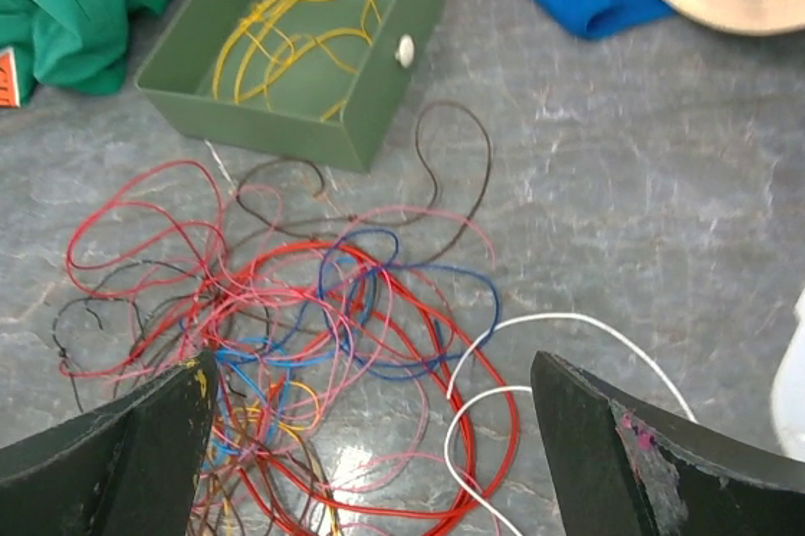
1. To drag the green box at (174, 76) toward the centre of the photo, which way should it be pulled, right or left?
right
2. Which image half, left or right, should the arm drop a lid in so it is on the other side from the part of the green box at (174, 76)?
right
